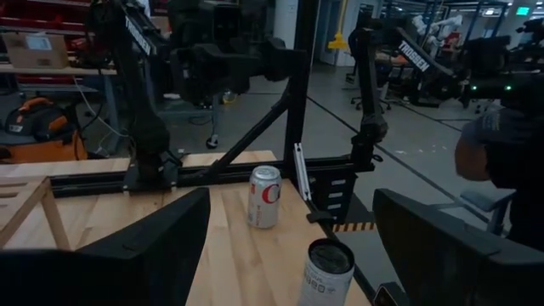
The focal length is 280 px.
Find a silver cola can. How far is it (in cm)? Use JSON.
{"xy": [265, 179], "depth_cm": 53.4}
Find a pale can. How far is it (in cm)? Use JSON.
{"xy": [329, 268], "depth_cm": 30.5}
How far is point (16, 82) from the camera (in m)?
3.060
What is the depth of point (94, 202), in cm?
61.0
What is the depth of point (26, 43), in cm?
208.8
